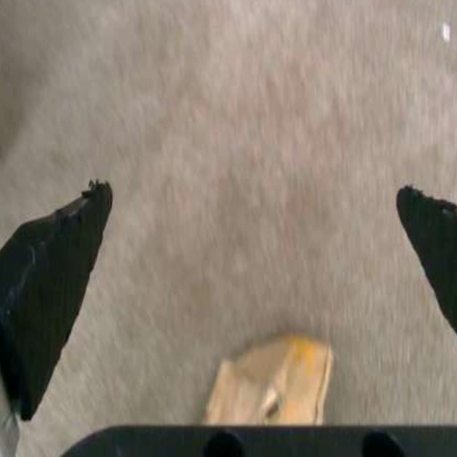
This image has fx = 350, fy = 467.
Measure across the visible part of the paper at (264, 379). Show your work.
Real size ≈ 9.1 cm
Edges: (215, 379), (330, 379)
Size in pixels = 330 - 215 = 115 px
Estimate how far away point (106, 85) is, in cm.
39.7
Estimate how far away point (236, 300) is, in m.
0.317
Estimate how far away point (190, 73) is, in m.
0.397
